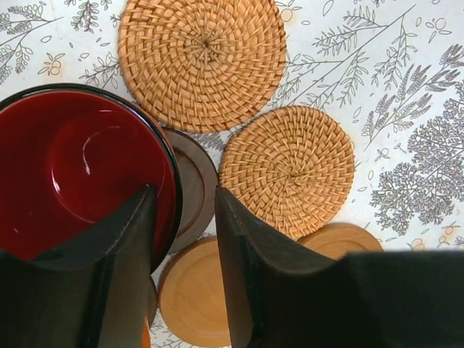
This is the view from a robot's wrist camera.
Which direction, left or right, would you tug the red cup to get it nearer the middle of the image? right
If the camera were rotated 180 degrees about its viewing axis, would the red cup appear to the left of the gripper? no
